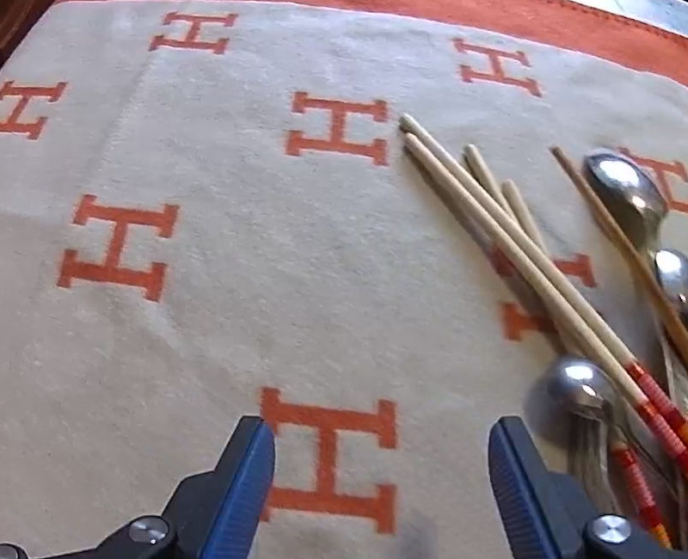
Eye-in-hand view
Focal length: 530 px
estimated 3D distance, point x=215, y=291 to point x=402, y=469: 0.092 meters.
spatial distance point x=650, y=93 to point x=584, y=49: 0.053 meters.
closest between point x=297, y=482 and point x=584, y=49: Point x=297, y=482.
